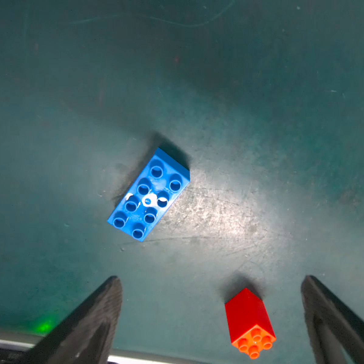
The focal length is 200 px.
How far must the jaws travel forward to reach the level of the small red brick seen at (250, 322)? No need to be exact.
2in
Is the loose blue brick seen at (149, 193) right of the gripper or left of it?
left
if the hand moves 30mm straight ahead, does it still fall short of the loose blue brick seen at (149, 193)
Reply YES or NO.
YES
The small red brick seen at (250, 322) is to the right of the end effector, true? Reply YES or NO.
YES
